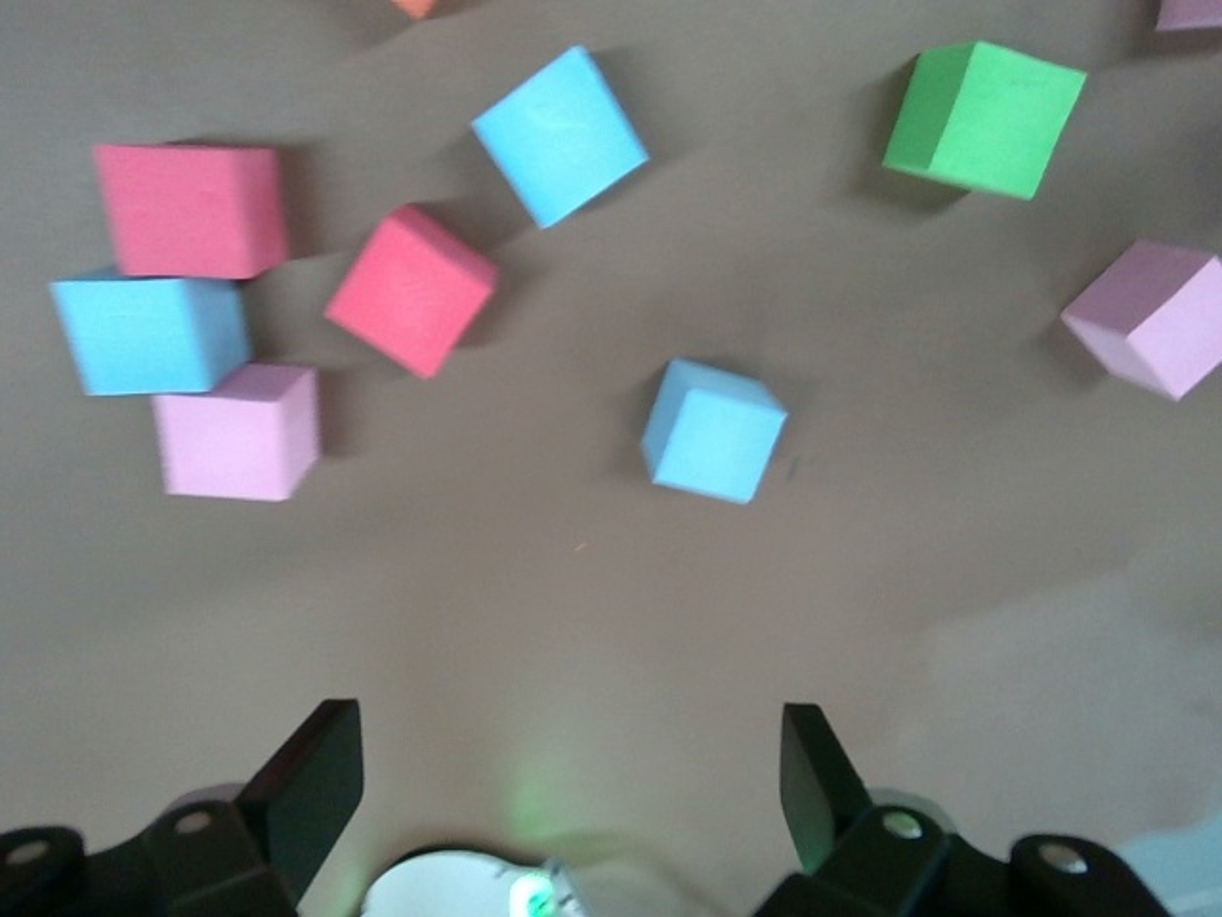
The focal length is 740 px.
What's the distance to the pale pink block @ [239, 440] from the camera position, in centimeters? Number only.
40.2
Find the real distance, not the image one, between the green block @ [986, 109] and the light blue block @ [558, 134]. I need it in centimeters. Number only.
21.1
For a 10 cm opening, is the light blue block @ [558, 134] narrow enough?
yes
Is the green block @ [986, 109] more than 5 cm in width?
yes
